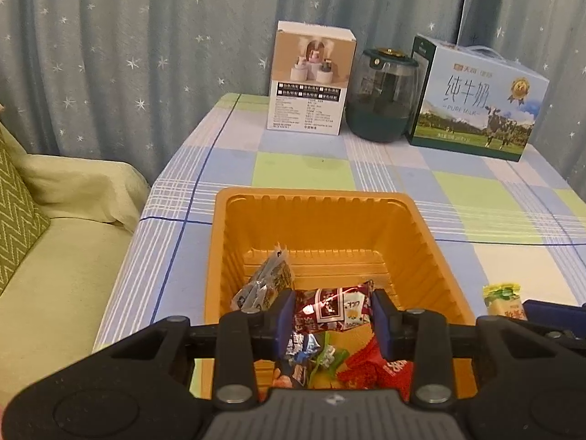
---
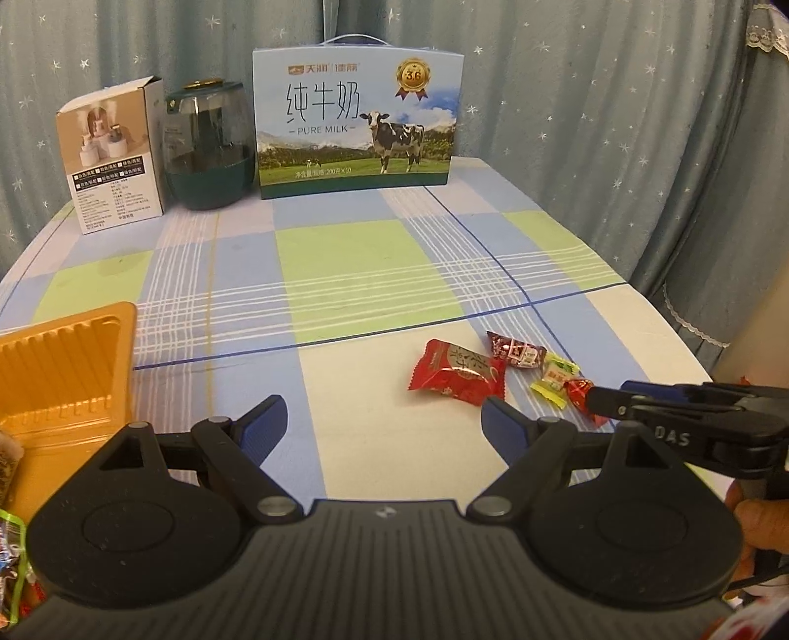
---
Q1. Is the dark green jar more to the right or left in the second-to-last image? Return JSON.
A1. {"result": "right"}

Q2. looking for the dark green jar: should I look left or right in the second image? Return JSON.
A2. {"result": "left"}

